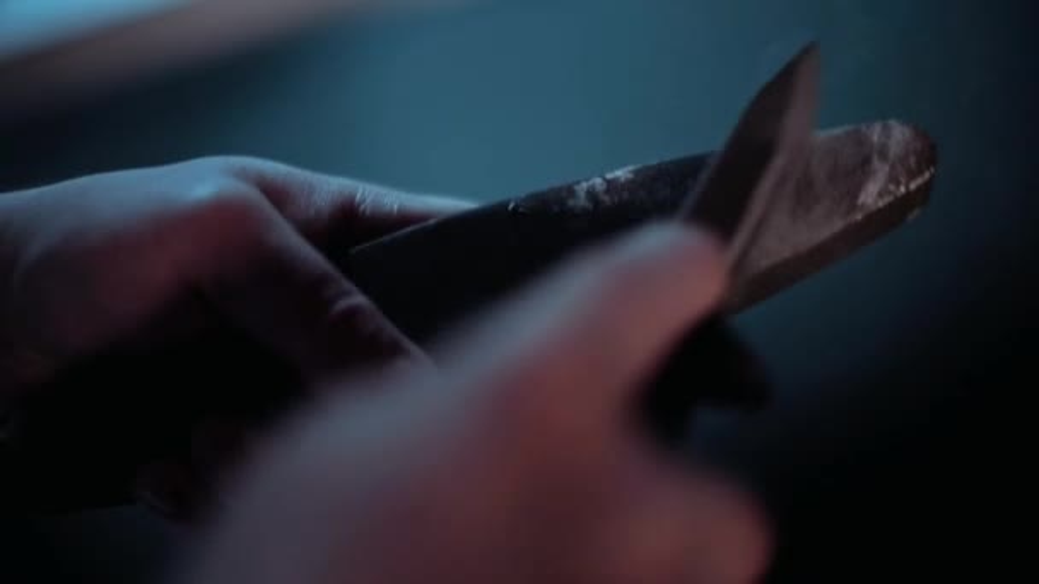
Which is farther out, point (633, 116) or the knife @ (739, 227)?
point (633, 116)
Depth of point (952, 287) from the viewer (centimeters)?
about 55.2 centimeters
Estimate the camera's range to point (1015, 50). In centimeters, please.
about 56.8 centimeters
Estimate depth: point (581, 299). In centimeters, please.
about 39.7 centimeters
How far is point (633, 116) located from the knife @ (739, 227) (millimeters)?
about 190 millimeters
